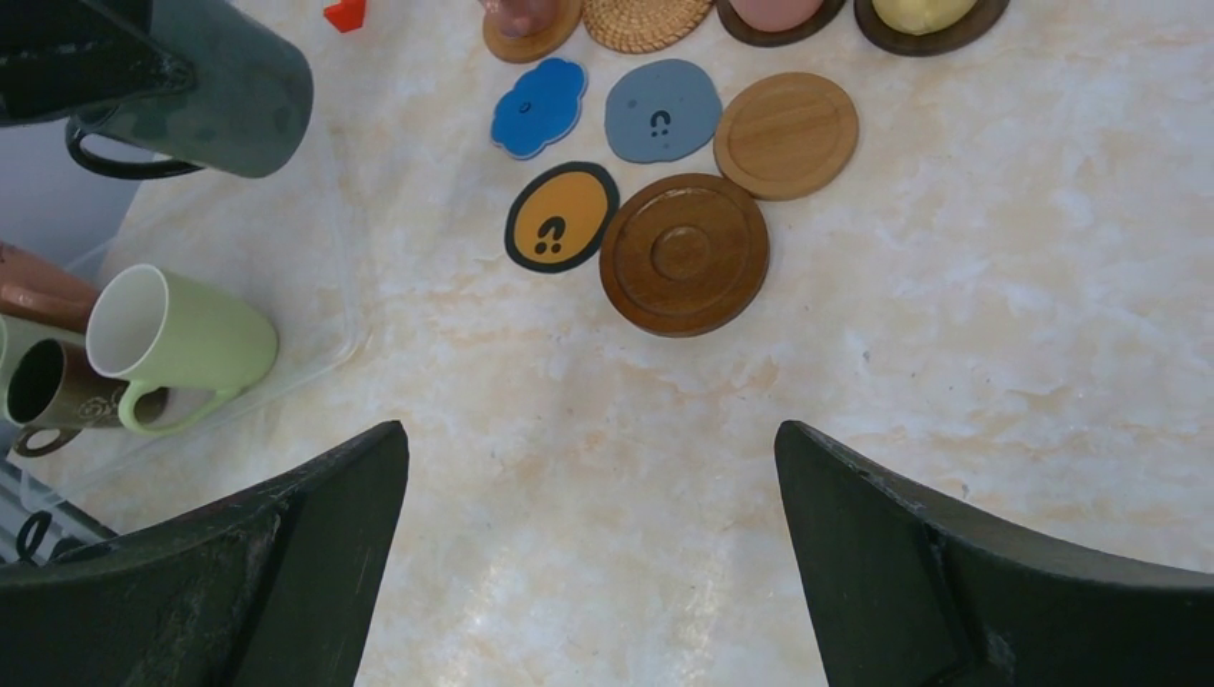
Depth reading at the pale green cup at <179, 337>? Use a full sentence. In camera coordinates, the pale green cup at <179, 337> has a depth of 0.420 m.
From where the camera stands, is the tan coaster at <786, 139> or the bright blue scalloped coaster at <537, 110> closer? Use a full sentence. Of the tan coaster at <786, 139> and the bright blue scalloped coaster at <537, 110>, the shallower in depth is the tan coaster.
What's the minimum gripper opening that fits around the bright blue scalloped coaster at <537, 110>? Use a full sentence. Measured across, the bright blue scalloped coaster at <537, 110> comes to 0.088 m.
What is the Euclidean distance between the pale green cup at <179, 337> and the tan coaster at <786, 139>? Use a full sentence. The distance from the pale green cup at <179, 337> to the tan coaster at <786, 139> is 0.428 m.
